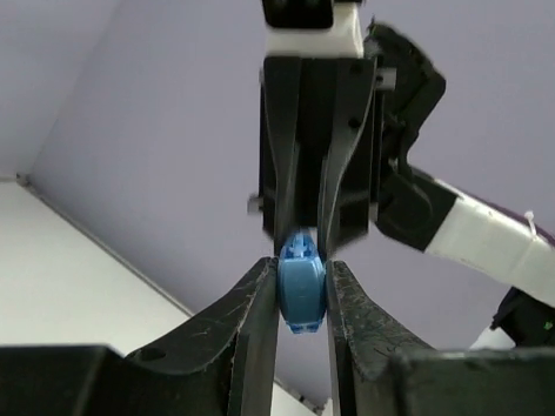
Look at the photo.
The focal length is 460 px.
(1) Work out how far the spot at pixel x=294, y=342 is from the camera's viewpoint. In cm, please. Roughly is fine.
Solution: The depth is 81 centimetres.
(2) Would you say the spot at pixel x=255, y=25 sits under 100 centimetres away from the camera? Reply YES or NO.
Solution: YES
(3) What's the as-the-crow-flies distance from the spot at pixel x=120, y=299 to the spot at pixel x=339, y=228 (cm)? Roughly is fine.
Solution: roughly 59 centimetres
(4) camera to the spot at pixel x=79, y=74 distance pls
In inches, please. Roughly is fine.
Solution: 36 inches, roughly.
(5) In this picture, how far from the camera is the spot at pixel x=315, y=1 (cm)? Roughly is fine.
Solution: About 25 centimetres.
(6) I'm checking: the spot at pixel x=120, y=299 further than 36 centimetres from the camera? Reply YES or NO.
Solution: YES
